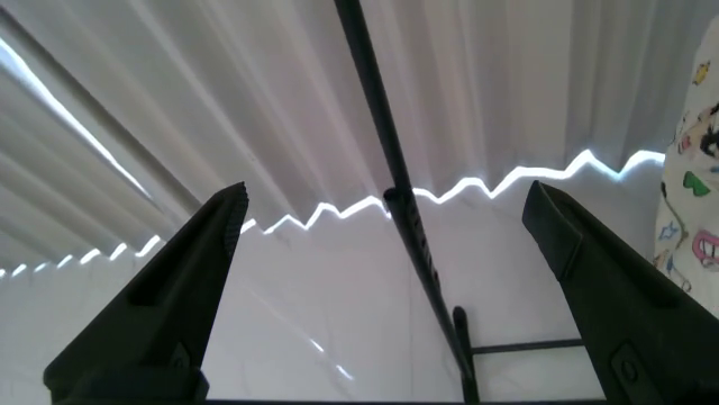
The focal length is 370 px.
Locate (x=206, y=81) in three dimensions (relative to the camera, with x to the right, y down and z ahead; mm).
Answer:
(-436, -356, 1058)

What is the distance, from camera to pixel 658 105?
1.035 meters

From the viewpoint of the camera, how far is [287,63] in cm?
101.6

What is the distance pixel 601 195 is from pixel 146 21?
1.421 m

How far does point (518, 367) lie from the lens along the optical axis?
37.30 inches

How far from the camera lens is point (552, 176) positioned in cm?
126.7

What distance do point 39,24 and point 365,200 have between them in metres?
1.084

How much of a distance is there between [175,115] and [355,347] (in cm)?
91.3

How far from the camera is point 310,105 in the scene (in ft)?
3.679

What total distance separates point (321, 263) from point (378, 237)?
0.737 ft

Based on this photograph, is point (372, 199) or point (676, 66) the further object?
point (372, 199)

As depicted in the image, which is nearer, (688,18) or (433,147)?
(688,18)

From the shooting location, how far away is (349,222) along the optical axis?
4.606ft

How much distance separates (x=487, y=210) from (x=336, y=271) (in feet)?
1.849

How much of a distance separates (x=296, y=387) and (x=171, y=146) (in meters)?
0.882

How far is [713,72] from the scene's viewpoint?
0.353 metres

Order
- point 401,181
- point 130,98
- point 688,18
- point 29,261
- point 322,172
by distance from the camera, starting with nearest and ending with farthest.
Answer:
point 401,181 < point 688,18 < point 130,98 < point 322,172 < point 29,261

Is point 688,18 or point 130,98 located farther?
point 130,98

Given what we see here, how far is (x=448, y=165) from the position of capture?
51.16 inches

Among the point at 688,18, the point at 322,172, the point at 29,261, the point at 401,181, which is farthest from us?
the point at 29,261

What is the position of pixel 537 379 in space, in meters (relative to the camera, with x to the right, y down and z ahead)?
(0.456, 0.442, 0.916)

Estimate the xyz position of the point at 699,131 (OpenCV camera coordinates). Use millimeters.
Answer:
(361, -77, 382)

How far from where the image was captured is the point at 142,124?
3.847ft
